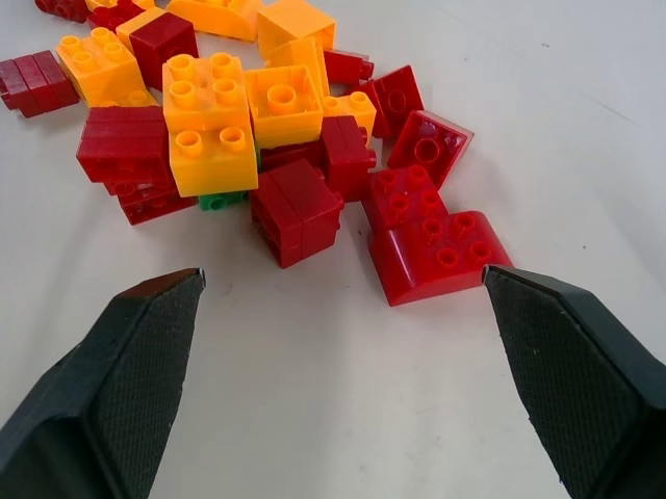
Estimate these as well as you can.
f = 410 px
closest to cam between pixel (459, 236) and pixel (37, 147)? pixel (459, 236)
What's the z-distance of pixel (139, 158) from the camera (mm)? approximately 144 mm
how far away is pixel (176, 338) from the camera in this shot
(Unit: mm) approximately 84 mm
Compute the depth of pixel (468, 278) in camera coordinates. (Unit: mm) approximately 159 mm
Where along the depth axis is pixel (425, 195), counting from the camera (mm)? approximately 169 mm
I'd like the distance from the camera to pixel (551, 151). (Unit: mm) approximately 227 mm
